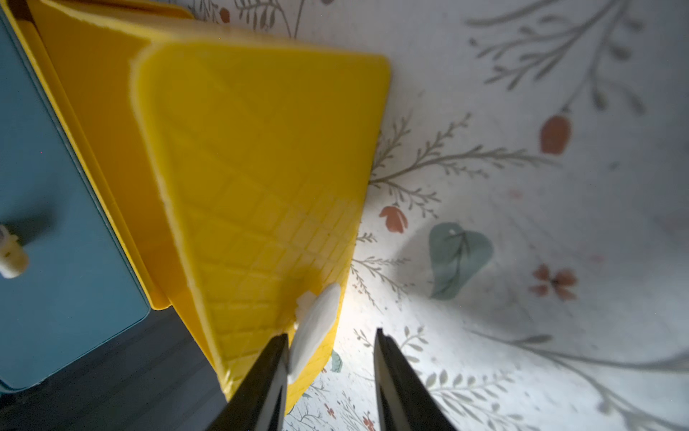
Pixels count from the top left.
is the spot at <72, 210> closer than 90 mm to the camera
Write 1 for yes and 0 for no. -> 0
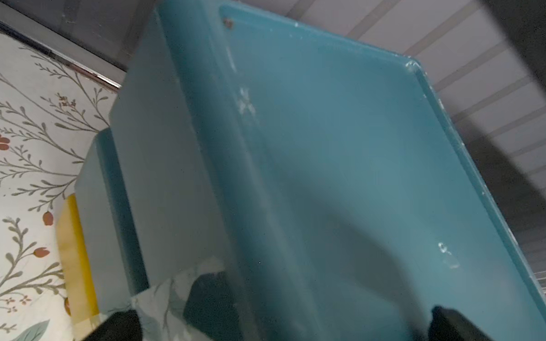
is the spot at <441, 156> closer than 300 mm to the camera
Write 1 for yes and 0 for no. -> 1
